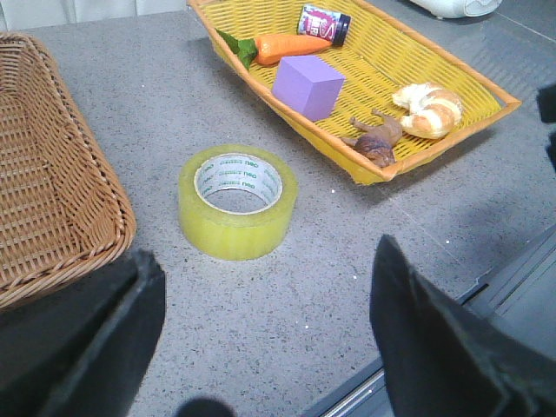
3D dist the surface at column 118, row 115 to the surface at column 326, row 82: 25.1 cm
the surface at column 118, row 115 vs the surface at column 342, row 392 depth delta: 19.3 cm
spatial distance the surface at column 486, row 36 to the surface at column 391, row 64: 34.0 cm
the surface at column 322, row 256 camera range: 40.9 cm
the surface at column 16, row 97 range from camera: 48.1 cm
